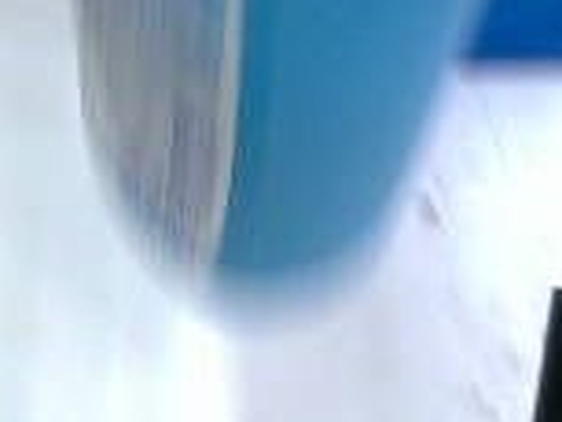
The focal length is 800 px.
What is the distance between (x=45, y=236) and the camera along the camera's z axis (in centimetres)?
32.7

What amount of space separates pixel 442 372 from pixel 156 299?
116 mm

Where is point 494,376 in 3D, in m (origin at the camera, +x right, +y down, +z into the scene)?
(0.081, 0.065, 0.317)

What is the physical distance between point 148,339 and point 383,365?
0.302ft

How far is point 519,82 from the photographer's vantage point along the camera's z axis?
406 millimetres

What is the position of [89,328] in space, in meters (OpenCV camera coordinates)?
(-0.075, 0.046, 0.306)

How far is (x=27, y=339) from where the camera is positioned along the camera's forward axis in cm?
30.0

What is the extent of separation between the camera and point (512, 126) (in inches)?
15.33

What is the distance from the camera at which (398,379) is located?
0.310 metres

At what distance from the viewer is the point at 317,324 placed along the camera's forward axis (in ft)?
1.047

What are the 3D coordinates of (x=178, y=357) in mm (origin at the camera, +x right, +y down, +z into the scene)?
(-40, 57, 304)

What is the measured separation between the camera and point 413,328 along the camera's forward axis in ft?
1.063

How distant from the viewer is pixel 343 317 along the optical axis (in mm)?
323

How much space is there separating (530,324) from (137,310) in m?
0.158

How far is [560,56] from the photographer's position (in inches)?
16.08

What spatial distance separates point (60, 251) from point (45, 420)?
0.073 metres
